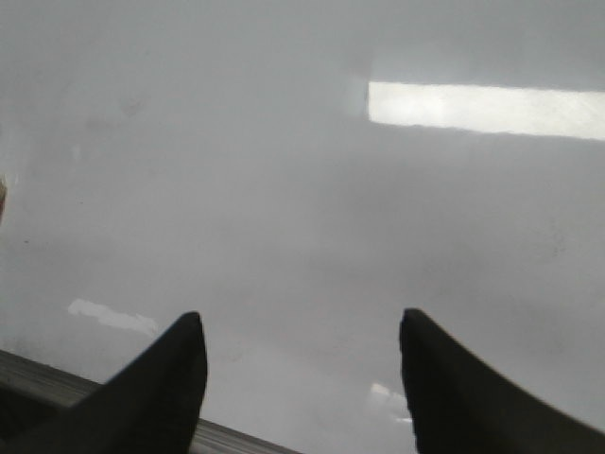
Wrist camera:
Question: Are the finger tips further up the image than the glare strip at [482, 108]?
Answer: No

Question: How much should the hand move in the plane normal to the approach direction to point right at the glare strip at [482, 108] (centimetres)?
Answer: 10.1cm to the right; 3.6cm up

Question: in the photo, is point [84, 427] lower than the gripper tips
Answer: Yes

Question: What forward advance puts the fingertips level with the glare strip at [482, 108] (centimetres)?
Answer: About 16.7cm

